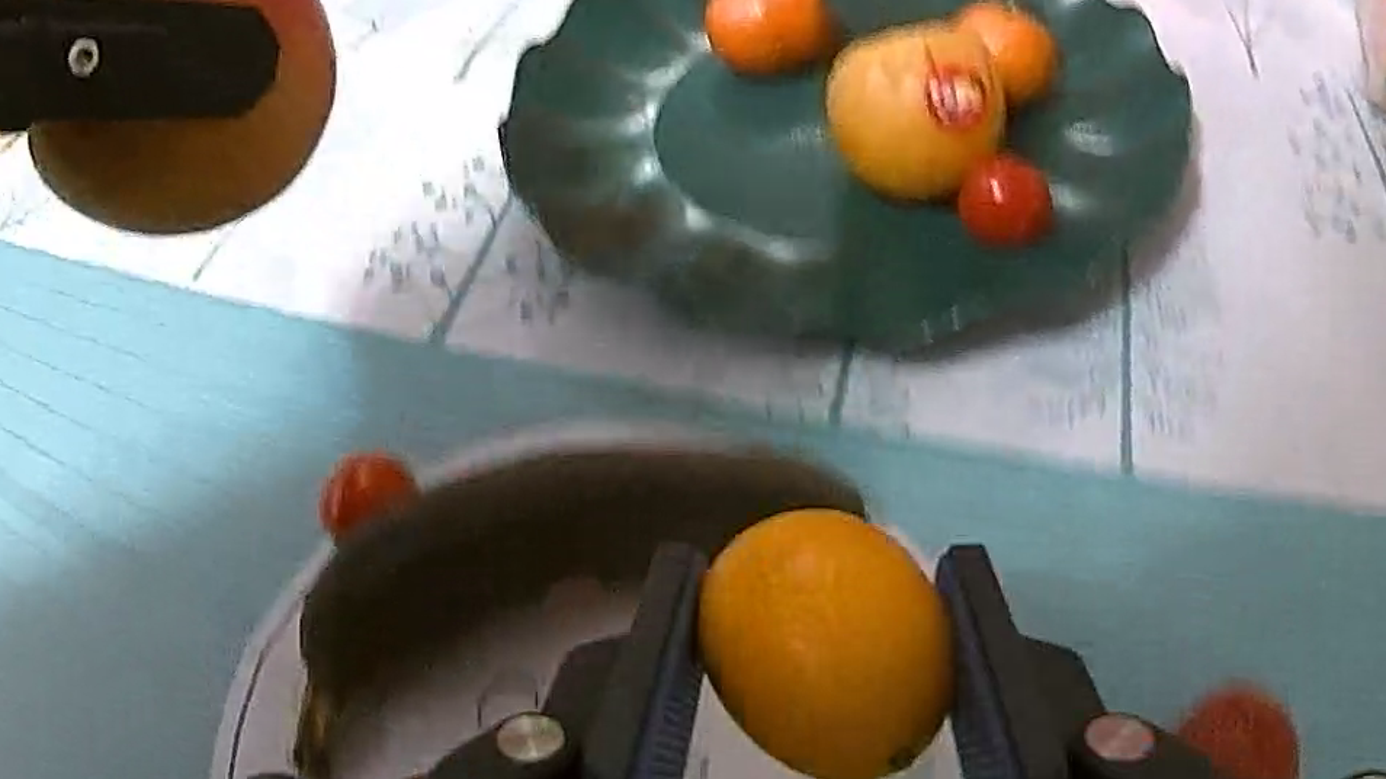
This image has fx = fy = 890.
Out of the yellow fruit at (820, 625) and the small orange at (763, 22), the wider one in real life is the small orange.
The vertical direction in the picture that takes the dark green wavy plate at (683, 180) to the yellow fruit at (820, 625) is down.
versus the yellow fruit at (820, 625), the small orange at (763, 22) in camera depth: farther
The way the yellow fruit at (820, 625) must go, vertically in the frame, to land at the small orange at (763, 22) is up.
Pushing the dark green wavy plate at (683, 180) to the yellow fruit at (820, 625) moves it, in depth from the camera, closer
